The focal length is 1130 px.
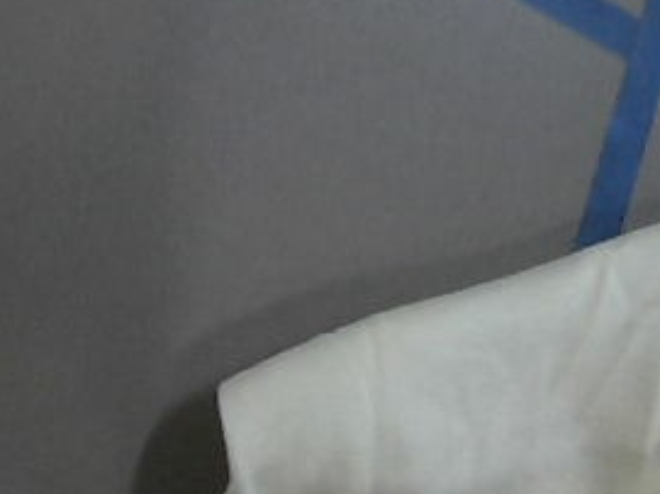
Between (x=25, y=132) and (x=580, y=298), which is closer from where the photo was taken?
(x=25, y=132)

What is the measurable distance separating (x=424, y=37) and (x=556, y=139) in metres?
0.035

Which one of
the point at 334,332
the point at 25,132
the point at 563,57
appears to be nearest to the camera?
the point at 25,132

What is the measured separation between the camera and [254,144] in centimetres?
20.4

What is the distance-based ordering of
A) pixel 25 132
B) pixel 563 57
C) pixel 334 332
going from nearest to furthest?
pixel 25 132 < pixel 334 332 < pixel 563 57

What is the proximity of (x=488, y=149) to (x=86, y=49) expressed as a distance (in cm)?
8.1

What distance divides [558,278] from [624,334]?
0.017 meters

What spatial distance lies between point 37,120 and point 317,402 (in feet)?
0.220

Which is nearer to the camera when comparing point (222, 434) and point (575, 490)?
point (222, 434)

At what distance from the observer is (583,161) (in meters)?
0.234

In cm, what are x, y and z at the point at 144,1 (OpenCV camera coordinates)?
(-3.3, -4.4, 19.7)

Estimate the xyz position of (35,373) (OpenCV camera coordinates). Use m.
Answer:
(-0.049, 0.021, 0.188)

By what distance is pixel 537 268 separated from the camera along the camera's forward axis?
0.728 feet

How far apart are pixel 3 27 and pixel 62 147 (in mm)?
23

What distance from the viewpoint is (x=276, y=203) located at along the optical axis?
20.5cm

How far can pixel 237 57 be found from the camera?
8.00 inches

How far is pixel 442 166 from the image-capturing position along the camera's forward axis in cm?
22.0

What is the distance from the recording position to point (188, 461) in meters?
0.199

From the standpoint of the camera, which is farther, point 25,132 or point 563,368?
point 563,368

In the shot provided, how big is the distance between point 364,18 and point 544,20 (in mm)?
41

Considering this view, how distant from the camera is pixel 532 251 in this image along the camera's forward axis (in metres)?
0.228

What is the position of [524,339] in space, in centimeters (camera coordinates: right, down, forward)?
(3.5, 1.7, 21.4)

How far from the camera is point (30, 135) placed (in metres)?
0.188
